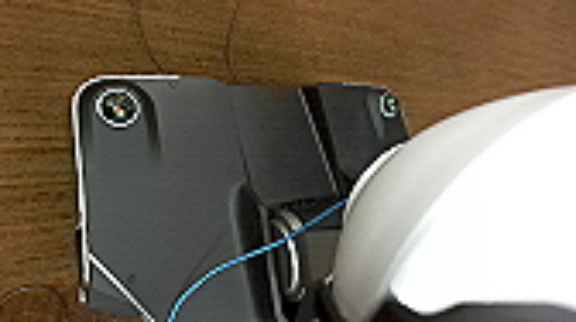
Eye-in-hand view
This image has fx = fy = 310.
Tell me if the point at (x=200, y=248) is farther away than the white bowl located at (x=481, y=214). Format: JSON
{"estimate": true}
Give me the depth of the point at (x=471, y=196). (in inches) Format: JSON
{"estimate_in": 4.1}
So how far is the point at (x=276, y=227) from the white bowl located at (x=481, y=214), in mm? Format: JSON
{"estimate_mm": 349}
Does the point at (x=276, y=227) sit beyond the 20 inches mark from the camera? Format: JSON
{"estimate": false}
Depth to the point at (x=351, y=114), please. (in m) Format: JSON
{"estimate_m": 0.656}
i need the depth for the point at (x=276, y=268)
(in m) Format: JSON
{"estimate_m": 0.435}
